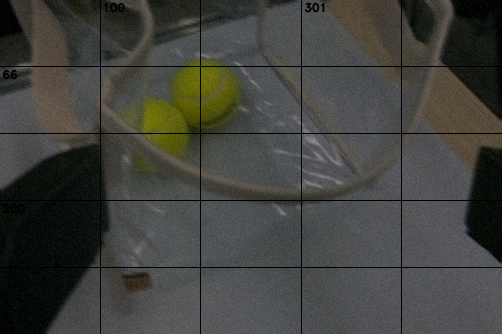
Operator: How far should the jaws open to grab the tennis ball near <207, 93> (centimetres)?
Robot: 6.5 centimetres
